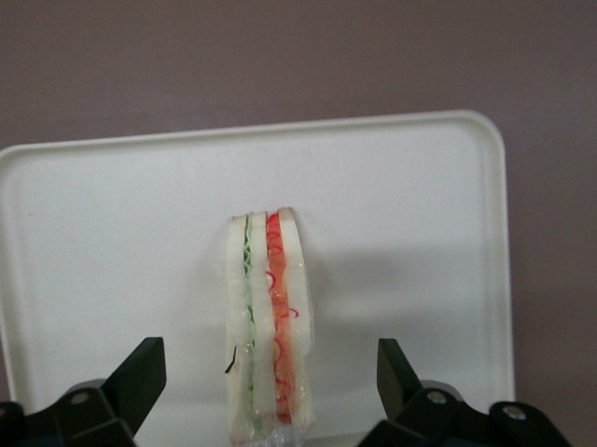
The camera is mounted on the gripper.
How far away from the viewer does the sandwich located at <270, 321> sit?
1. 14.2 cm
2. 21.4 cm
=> 2.
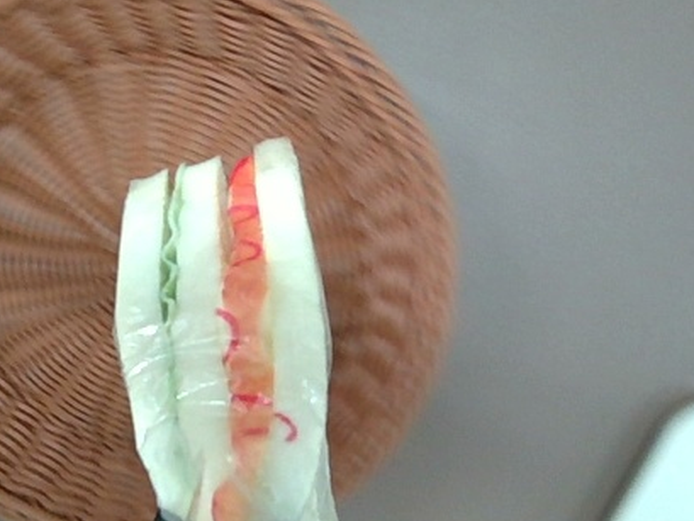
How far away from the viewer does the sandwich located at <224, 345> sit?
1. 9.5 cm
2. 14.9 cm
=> 2.
